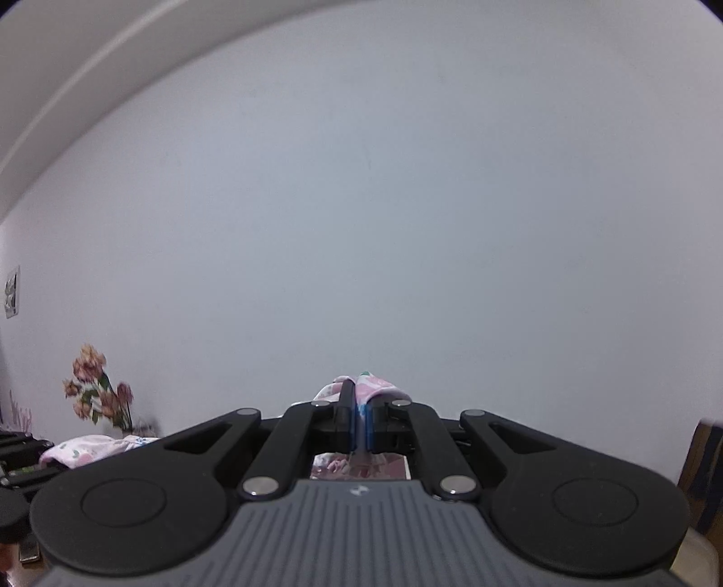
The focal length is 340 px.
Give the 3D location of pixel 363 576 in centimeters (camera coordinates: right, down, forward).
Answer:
(0.0, 3.8, 3.6)

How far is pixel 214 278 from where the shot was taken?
3.225 ft

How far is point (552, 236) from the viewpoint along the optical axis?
782mm

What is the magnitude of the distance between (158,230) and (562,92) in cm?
146.0

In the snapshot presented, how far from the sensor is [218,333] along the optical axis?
0.969m

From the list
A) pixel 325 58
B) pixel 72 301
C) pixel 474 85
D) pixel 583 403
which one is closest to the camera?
pixel 583 403

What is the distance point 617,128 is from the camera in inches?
28.79

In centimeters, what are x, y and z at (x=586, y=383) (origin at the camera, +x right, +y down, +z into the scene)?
(58.8, 20.2, 72.8)

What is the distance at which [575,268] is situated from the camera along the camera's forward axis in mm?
763

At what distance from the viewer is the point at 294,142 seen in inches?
37.16

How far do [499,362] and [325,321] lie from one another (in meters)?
0.466

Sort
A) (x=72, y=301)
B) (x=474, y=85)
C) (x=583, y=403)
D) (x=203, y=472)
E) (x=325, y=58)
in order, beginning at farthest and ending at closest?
(x=72, y=301)
(x=325, y=58)
(x=474, y=85)
(x=583, y=403)
(x=203, y=472)

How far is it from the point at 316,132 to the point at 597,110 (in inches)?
36.20

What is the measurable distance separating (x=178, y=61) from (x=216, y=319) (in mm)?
1212

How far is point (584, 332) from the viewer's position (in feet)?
2.436

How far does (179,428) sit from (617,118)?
179.9 centimetres

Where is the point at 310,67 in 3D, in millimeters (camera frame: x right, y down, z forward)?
(-181, -834, 957)

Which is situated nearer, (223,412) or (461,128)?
(461,128)

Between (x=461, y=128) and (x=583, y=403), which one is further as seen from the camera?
(x=461, y=128)

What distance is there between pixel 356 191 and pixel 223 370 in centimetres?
65.8

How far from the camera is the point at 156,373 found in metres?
1.016

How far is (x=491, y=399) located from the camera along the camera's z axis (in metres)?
0.786

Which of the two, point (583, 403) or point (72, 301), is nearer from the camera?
point (583, 403)
